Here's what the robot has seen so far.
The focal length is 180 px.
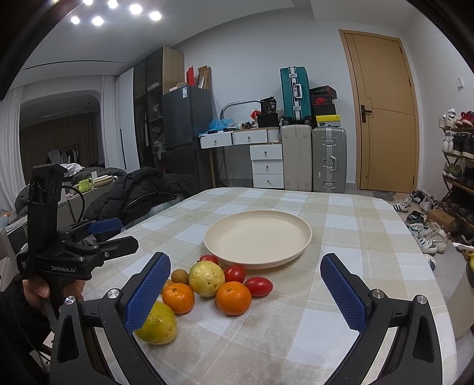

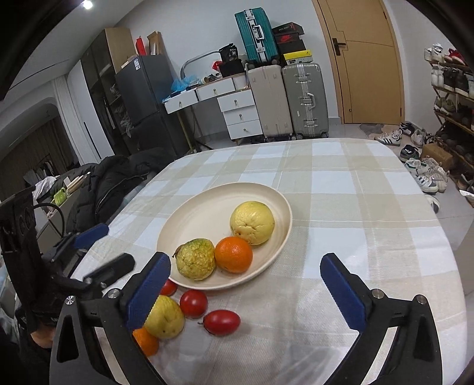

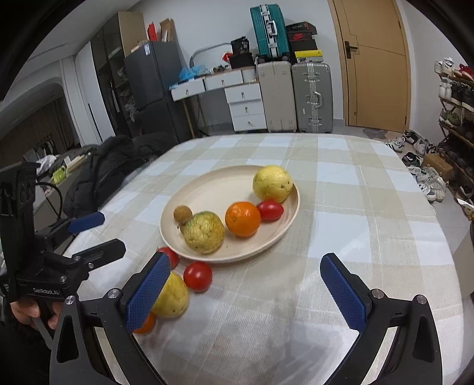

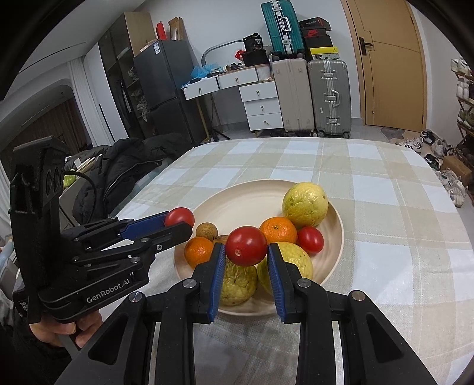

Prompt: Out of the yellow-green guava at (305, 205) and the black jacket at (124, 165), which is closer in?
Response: The yellow-green guava is closest.

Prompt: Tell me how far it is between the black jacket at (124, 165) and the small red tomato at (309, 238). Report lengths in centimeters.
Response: 79.6 cm or so.

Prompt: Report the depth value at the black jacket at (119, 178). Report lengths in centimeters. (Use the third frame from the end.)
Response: 71.9 cm.

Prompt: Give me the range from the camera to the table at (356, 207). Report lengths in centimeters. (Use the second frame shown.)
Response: Approximately 25.0 cm.

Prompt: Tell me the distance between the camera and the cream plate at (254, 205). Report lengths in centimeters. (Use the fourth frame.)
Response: Around 28.8 cm.

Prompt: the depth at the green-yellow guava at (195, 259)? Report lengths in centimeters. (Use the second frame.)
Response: Its depth is about 19.7 cm.

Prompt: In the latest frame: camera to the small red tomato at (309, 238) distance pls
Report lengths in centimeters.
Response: That's 18.8 cm.

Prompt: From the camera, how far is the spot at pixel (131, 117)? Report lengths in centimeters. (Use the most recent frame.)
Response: It's about 226.9 cm away.

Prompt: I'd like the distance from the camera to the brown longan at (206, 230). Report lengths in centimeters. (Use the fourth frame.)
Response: 23.0 cm or so.

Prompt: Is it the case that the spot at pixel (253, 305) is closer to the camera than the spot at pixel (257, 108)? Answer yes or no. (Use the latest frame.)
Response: Yes

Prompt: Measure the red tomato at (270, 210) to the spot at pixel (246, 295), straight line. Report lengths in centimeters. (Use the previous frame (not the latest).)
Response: I'd say 11.4 cm.

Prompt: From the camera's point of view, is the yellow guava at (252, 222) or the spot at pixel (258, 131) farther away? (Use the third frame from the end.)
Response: It would be the spot at pixel (258, 131).

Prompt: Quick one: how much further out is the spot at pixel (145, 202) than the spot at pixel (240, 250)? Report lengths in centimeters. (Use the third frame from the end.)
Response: It's 26.2 cm farther away.

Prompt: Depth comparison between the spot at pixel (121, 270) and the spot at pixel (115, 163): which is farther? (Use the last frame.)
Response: Looks like the spot at pixel (115, 163).

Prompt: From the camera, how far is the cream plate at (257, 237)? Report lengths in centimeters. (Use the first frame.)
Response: The depth is 37.8 cm.

